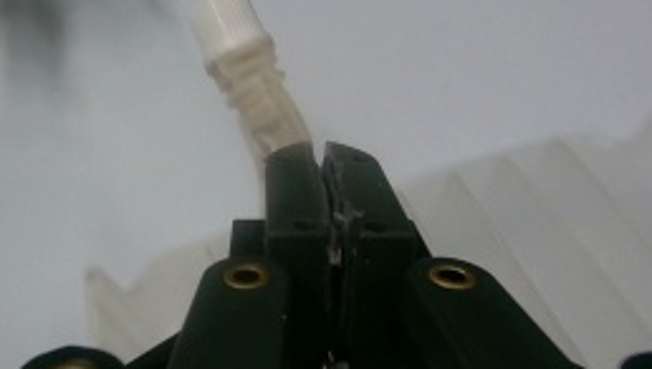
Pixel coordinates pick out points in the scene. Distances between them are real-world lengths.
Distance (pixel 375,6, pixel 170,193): 21cm
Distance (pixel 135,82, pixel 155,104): 3cm
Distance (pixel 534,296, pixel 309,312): 21cm
